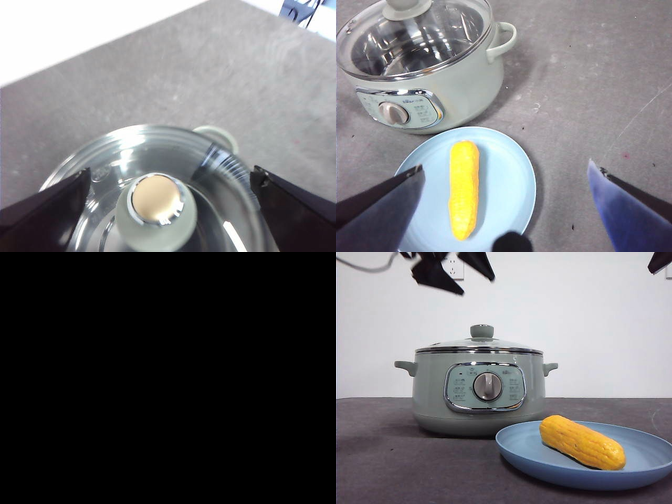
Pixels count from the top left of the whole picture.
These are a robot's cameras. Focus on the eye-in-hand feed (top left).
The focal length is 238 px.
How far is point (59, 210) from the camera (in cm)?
9.9
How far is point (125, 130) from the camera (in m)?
0.299
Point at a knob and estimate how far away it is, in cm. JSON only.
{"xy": [156, 210], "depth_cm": 18.8}
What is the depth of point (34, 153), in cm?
43.3
